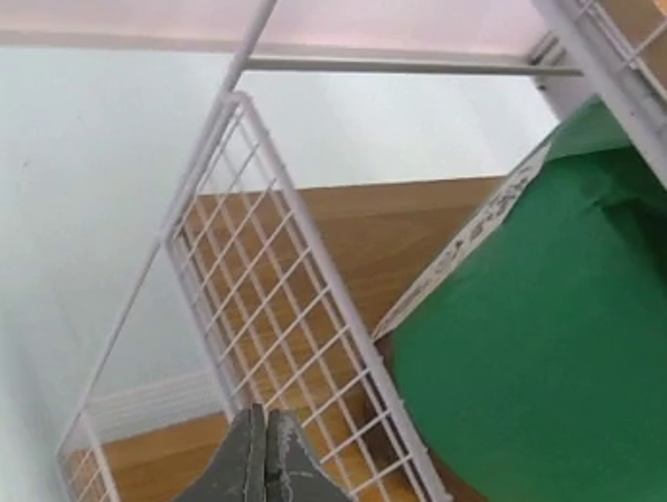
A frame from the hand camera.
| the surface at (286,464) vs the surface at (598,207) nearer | the surface at (286,464) |
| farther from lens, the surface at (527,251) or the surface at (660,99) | the surface at (527,251) |
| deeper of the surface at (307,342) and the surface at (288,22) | the surface at (288,22) |
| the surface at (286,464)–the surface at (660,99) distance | 8.8 cm |
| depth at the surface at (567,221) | 19.7 cm |
